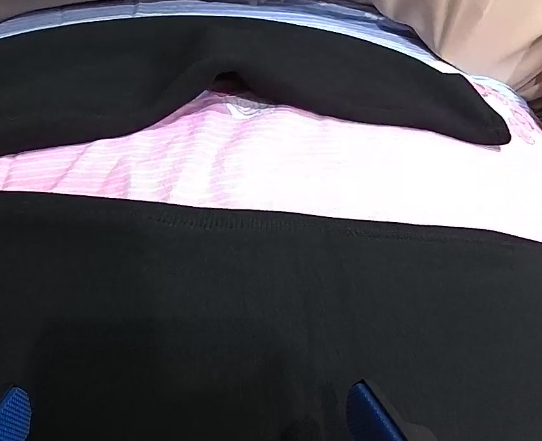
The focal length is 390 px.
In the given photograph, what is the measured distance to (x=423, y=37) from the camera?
0.39m

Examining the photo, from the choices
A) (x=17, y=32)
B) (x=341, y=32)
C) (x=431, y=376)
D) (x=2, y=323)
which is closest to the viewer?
(x=2, y=323)

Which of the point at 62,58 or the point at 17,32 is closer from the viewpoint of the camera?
the point at 62,58

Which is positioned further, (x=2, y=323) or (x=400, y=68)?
(x=400, y=68)

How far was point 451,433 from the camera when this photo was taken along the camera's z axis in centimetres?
12.0

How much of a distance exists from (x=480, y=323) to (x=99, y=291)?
158 mm

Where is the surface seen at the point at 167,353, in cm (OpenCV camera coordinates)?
(-3.1, 4.1, 11.4)

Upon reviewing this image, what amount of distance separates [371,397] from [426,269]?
0.08 meters

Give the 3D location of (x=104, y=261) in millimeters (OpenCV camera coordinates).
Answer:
(-58, 14, 130)

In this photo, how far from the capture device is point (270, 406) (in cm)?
11.2

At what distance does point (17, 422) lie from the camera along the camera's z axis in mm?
80

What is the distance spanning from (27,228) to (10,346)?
1.97 inches

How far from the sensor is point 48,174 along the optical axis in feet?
0.53

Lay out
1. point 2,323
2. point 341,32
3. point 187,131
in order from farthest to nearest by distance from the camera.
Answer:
point 341,32, point 187,131, point 2,323

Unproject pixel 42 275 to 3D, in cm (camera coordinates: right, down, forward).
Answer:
(-7.9, 1.8, 12.0)

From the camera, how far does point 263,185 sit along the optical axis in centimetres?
18.0

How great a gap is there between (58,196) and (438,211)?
0.605 ft

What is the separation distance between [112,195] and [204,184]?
40 mm

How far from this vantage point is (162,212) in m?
0.15

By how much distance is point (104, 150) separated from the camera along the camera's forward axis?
178 millimetres

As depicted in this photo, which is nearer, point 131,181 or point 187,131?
point 131,181

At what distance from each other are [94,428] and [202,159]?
0.13 meters

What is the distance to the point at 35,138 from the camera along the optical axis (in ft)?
0.53
